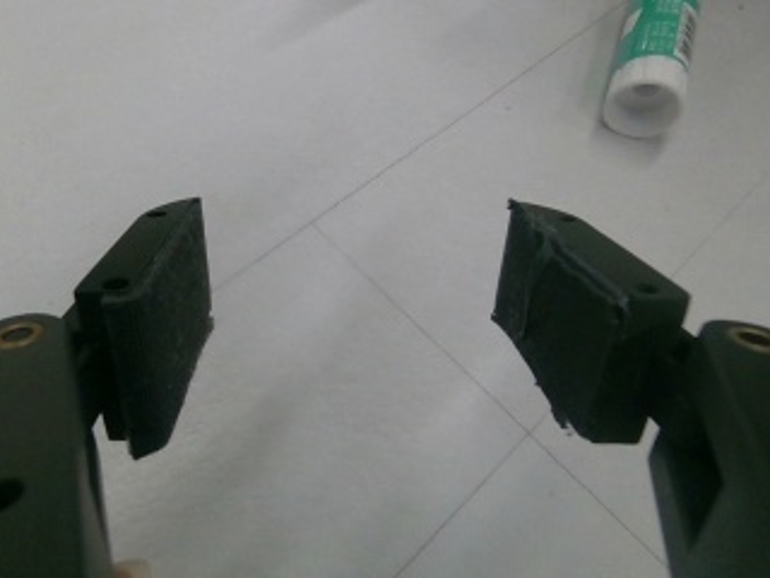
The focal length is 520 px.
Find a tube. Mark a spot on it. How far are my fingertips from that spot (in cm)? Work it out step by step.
Where the fingertips would meet: at (343, 266), depth ≈ 10.8 cm
Tube: at (653, 61), depth ≈ 18.1 cm
Ahead = object depth - fingertip depth = 18.1 - 10.8 = 7.3 cm
Right of the fingertips ≈ 11.2 cm
Down from the fingertips ≈ -7.5 cm
Distance = √(ahead² + right² + down²) = √(7.3² + 11.2² + (-7.5)²) = 15.3 cm
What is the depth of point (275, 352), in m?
0.154
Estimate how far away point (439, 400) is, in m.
0.149
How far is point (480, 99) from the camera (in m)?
0.205
